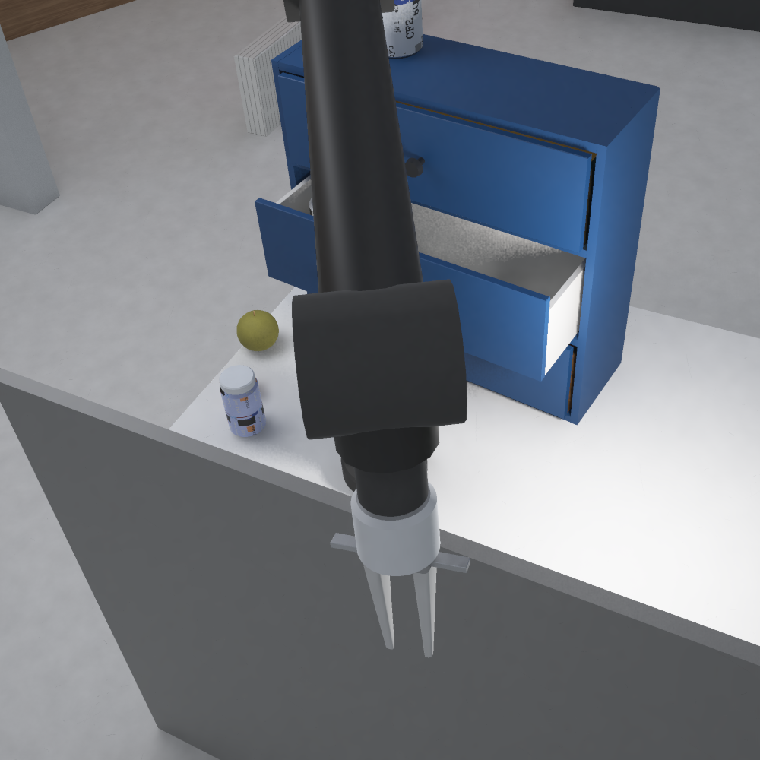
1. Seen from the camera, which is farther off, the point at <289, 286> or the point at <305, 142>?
the point at <289, 286>
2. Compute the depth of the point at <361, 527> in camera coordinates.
0.73 meters
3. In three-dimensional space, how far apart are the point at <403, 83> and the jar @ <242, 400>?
0.53 meters
